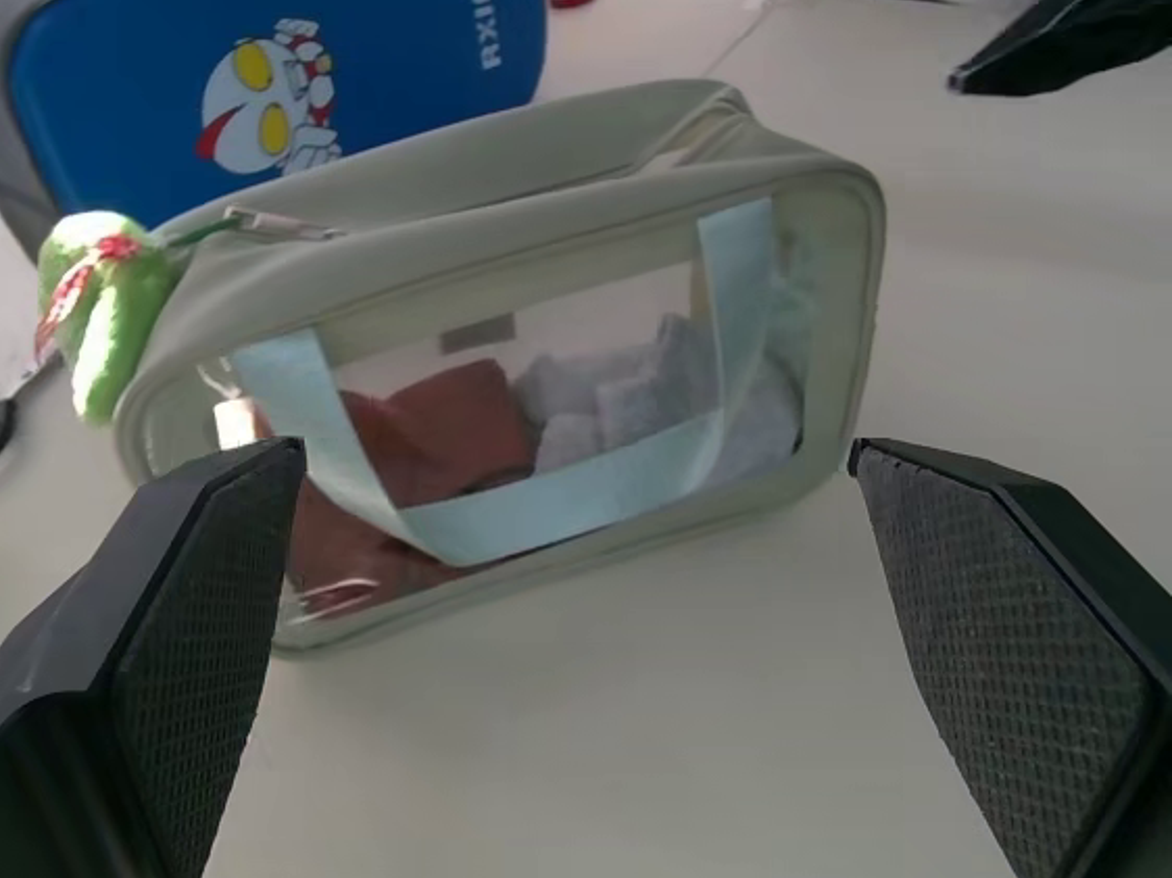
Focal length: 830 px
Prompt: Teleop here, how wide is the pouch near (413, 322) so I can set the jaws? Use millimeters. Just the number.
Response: 171

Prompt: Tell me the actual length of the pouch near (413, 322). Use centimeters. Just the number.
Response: 24.8

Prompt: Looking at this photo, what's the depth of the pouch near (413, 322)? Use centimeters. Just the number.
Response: 24.4

